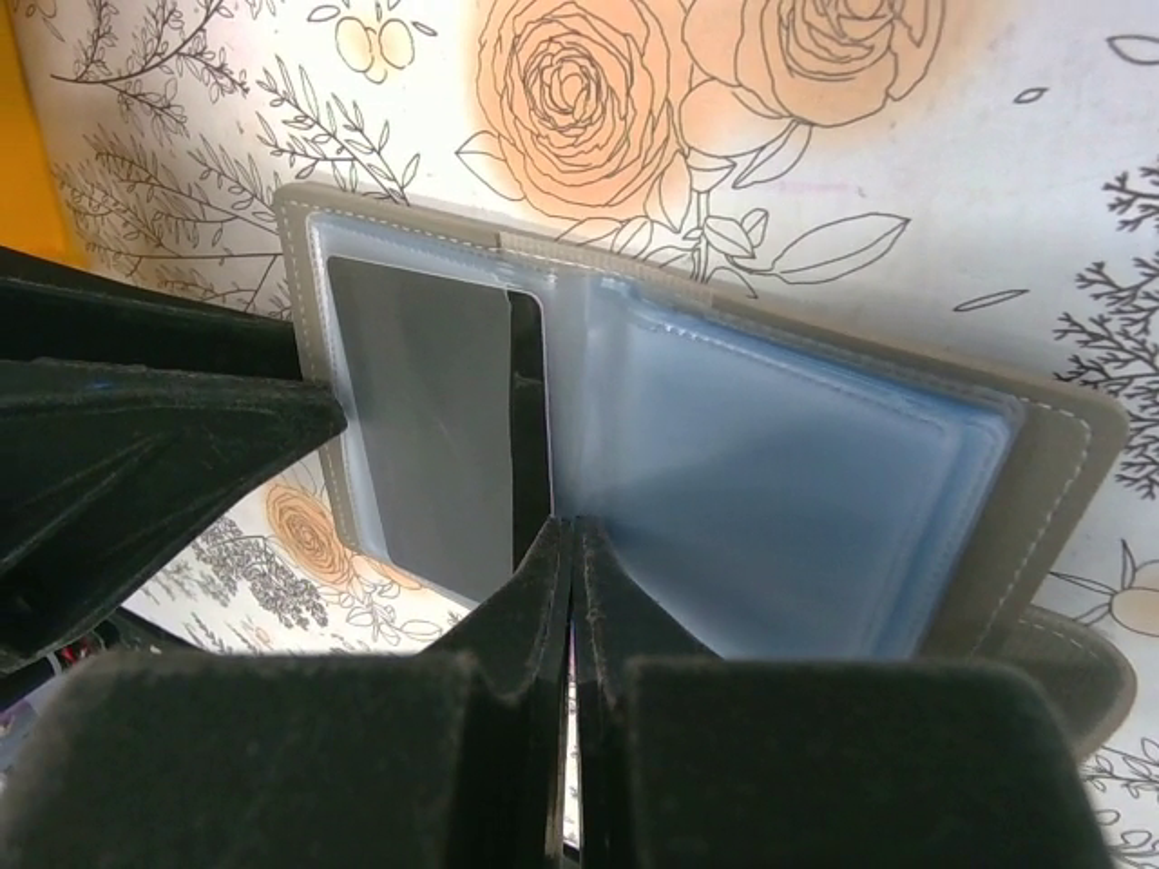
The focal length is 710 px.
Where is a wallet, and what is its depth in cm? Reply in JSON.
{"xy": [823, 489], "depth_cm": 11.3}
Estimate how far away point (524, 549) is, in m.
0.16
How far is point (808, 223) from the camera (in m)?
0.11
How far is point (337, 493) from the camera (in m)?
0.19
